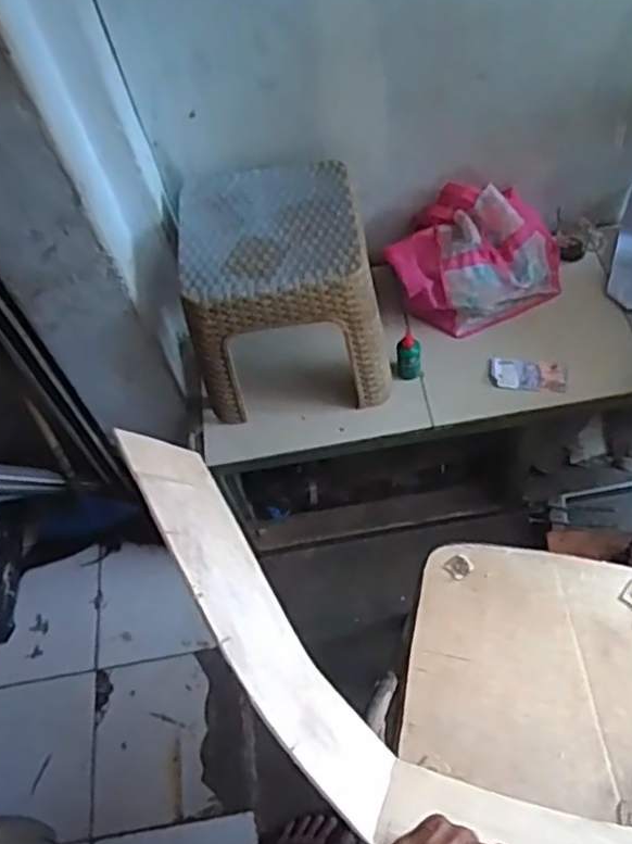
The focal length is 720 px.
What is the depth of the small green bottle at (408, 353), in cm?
128.3
